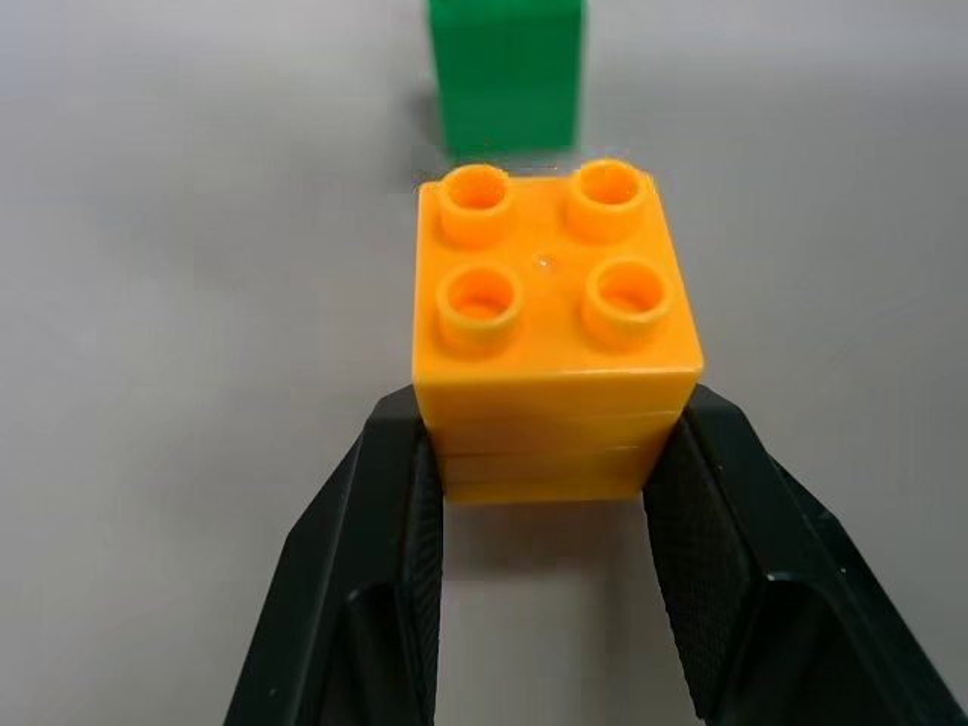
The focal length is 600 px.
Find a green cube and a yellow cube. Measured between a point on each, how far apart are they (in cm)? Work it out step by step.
Green cube: at (505, 67), depth ~ 12.3 cm
Yellow cube: at (552, 341), depth ~ 7.1 cm
Offset across the image ~ 5.9 cm
Depth offset = 12.3 - 7.1 = 5.2 cm
Total distance = sqrt(offset across the image**2 + depth offset**2) = sqrt(5.9**2 + 5.2**2) = 7.9 cm
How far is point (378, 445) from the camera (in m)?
0.07
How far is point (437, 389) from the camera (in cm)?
7.0
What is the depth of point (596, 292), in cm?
6.9
